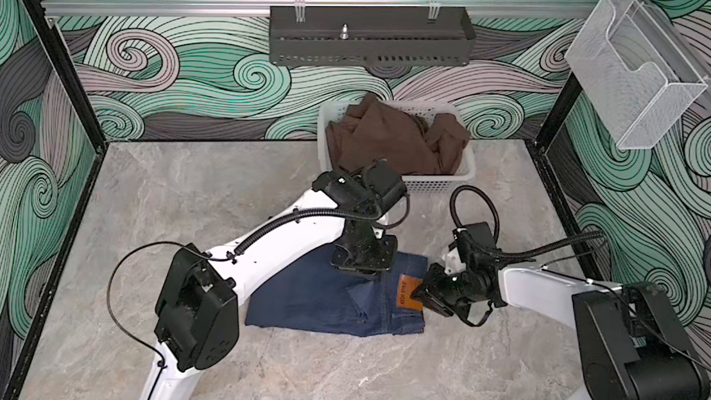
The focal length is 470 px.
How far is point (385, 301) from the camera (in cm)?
93.0
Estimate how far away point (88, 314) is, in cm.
92.8
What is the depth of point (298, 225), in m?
0.573
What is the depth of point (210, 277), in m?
0.549
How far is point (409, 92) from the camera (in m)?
1.193
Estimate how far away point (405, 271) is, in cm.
96.7
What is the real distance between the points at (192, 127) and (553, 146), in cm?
98.4
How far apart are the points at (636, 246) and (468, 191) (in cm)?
37.7
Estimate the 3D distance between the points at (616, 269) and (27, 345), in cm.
124.1
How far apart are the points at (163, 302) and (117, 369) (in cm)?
40.8
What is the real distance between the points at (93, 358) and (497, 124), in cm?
111.4
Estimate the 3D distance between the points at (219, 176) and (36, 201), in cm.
40.7
